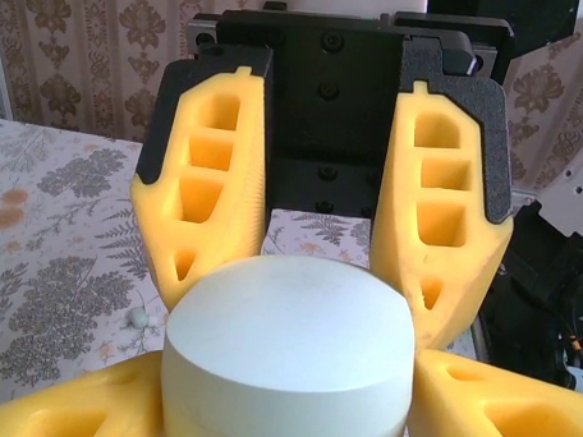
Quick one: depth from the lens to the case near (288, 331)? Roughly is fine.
About 8 cm.

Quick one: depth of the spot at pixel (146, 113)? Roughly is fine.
About 78 cm.

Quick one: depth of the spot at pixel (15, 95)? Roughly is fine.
About 79 cm.

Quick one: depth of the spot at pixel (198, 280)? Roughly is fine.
About 10 cm.

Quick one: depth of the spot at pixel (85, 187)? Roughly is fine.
About 63 cm.

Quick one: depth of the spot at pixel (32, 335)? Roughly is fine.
About 45 cm.

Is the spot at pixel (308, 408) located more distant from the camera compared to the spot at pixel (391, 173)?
No

